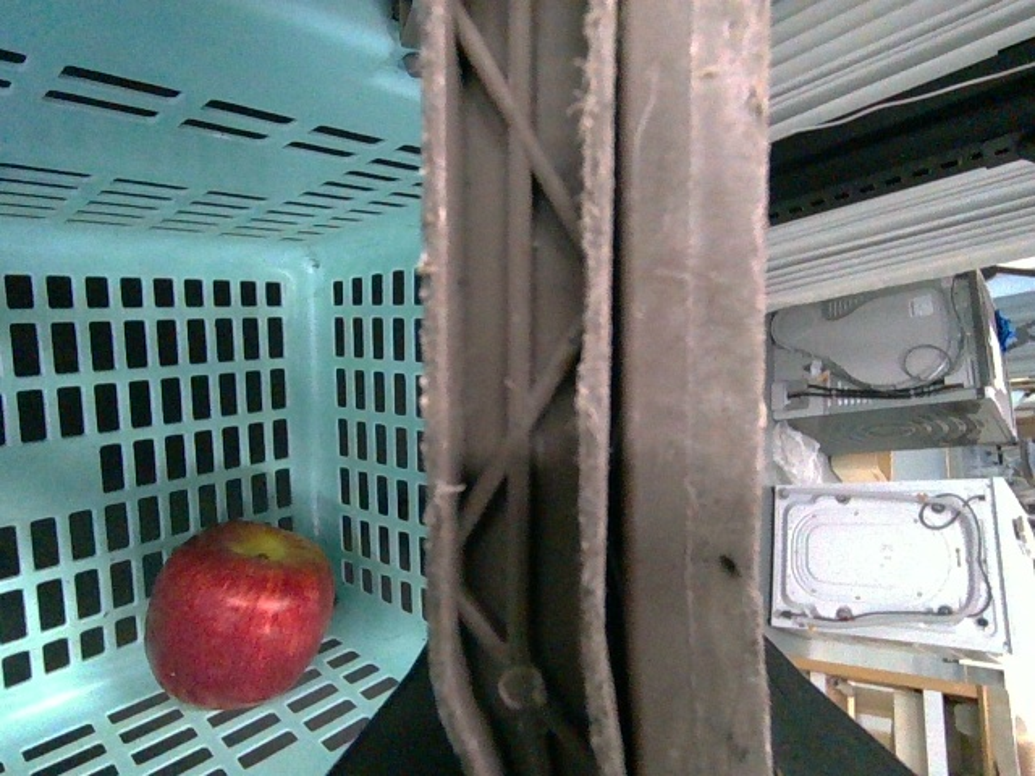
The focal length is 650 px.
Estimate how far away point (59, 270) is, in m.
0.257
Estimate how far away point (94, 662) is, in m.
0.284
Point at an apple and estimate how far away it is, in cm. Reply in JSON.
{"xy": [240, 611], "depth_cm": 25.5}
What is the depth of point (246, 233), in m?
0.284
